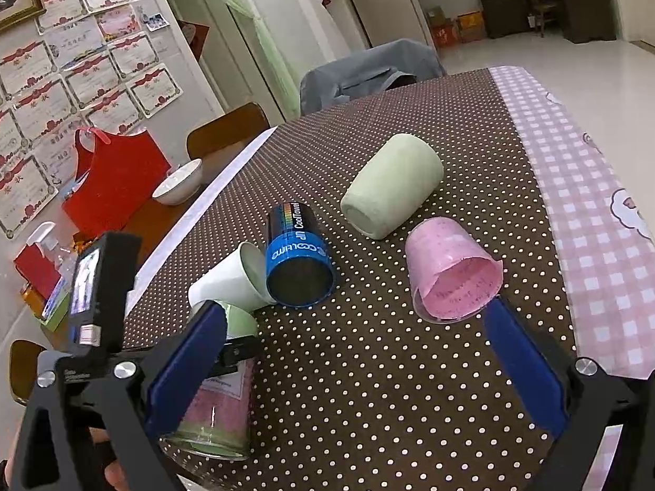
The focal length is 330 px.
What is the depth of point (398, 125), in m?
0.589
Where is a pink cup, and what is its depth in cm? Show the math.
Pixel: (454, 278)
Edge pixels: (413, 307), (474, 240)
Size in pixels = sqrt((474 - 413)^2 + (307 - 240)^2) = 91 px
True size: about 6.6 cm
Distance from the camera = focal length * true size / size in pixels = 330 * 6.6 / 91 = 23.9 cm
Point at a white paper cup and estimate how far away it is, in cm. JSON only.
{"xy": [235, 280], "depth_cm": 29.8}
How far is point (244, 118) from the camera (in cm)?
114.1
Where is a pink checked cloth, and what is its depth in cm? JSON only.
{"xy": [623, 306], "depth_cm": 17.6}
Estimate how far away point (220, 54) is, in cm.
219.5
